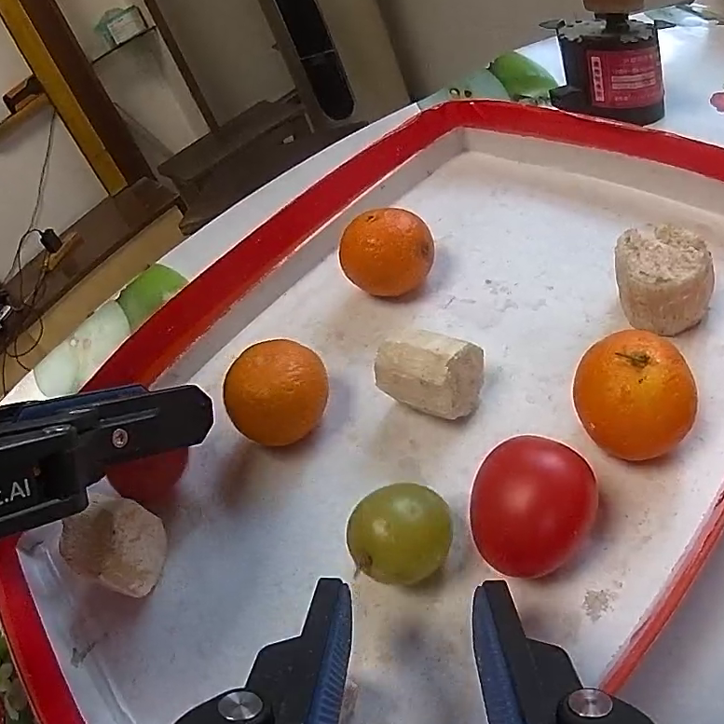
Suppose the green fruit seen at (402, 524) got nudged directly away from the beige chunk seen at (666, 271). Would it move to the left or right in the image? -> Left
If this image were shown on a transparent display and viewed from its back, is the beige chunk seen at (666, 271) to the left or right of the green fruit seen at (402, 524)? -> Left
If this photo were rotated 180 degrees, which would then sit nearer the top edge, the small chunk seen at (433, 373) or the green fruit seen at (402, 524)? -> The green fruit
